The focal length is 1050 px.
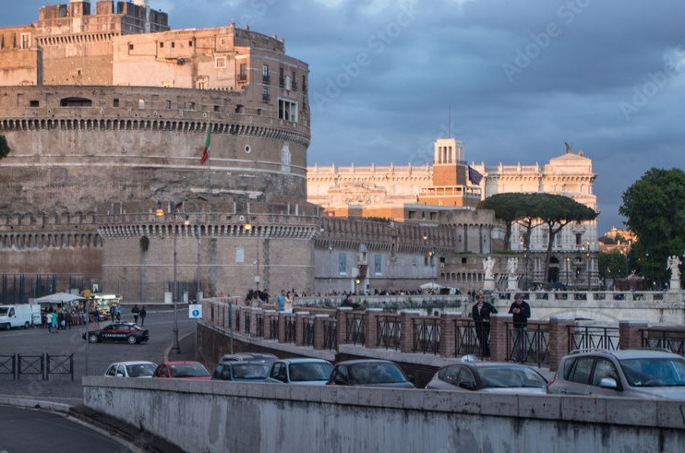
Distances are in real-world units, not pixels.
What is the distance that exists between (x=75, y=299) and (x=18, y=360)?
83.1 feet

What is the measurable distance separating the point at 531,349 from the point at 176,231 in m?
53.6

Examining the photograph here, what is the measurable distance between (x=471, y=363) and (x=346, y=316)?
502 inches

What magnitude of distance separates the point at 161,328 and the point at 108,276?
22.3 meters

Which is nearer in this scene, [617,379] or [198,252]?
[617,379]

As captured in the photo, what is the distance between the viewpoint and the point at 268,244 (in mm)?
75467

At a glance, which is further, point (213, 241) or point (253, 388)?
point (213, 241)

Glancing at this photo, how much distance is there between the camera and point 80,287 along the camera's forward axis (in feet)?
258

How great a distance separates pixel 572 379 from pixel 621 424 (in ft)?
14.0

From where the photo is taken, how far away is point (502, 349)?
22.0 m

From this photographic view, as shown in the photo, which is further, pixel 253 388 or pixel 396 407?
pixel 253 388

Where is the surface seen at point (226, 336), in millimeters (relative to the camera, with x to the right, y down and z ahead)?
(-4329, 4103, 39006)

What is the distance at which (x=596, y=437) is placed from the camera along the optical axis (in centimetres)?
1014

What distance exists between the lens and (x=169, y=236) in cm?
7319

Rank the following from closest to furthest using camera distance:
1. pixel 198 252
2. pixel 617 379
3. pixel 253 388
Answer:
pixel 617 379, pixel 253 388, pixel 198 252

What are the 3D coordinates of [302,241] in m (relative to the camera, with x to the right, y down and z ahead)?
(-2.99, 1.10, 77.62)

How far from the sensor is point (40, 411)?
28.4 metres

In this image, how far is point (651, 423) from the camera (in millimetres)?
9556

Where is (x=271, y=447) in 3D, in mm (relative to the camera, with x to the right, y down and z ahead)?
(-1091, 3414, 16167)

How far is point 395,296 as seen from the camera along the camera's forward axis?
251ft

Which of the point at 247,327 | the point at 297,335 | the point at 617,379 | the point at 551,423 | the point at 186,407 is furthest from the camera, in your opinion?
the point at 247,327

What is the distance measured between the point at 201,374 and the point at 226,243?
49.7 metres

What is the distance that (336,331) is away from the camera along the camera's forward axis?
29125 mm
